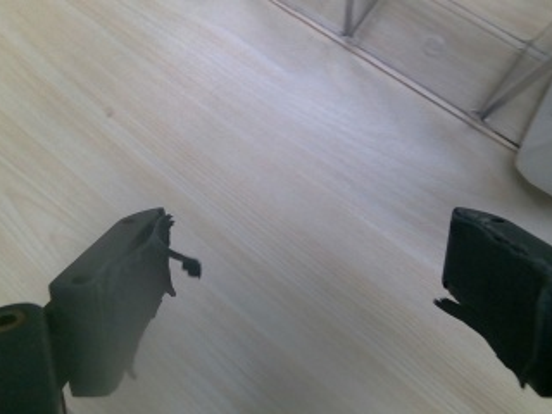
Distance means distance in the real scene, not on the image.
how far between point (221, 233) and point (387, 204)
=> Around 0.091 m
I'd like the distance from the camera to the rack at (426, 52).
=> Around 0.196 m
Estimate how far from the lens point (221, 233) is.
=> Around 0.209 m
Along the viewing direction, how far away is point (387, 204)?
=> Around 0.196 m
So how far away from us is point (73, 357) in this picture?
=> Around 0.065 m
